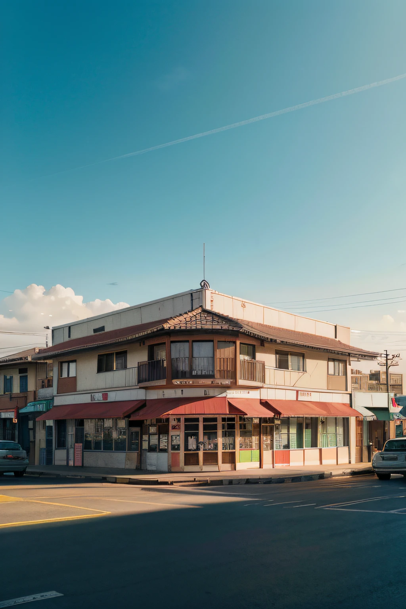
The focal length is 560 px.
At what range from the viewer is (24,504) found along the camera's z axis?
15188mm

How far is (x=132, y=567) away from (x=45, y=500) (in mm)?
9610

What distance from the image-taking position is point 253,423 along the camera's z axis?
28.5 metres

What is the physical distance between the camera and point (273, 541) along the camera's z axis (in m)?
9.55

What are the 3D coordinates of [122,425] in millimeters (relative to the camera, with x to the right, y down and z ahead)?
(-4319, 6494, 30250)

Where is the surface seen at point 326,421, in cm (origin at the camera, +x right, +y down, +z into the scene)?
(740, 704, 3381)

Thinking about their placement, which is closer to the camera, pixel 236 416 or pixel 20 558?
pixel 20 558

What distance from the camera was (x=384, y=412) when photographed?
37.8 meters

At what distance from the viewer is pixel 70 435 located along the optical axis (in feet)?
111

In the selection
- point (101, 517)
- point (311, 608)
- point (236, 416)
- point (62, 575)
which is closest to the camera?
point (311, 608)

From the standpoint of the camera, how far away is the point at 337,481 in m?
23.8

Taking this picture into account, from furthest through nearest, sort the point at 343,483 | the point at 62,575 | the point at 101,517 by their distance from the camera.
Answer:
1. the point at 343,483
2. the point at 101,517
3. the point at 62,575

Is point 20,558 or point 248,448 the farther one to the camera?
point 248,448

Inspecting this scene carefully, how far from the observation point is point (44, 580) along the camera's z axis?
283 inches

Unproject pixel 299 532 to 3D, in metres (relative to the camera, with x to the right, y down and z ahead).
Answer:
(1.78, 4.20, 10.34)

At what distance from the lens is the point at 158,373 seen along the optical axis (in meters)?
27.5

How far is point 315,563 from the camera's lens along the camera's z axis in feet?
26.2

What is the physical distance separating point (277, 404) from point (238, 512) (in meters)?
16.1

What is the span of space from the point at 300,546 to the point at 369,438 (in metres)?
31.6

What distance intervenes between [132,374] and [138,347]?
4.89 feet

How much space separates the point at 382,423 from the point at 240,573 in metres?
35.1

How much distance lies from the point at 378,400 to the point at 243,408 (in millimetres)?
14939
